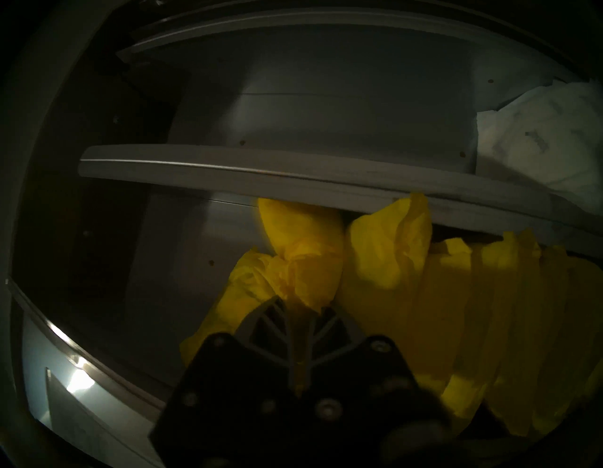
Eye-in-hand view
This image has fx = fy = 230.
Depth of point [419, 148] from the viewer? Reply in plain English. The depth is 18.1cm.
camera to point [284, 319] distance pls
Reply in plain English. I'd say 10.0cm.
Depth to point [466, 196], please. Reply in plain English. Roughly 9.2cm from the viewpoint.
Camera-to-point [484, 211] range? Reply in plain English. Roughly 8.9cm.
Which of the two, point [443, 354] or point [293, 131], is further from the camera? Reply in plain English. Point [293, 131].
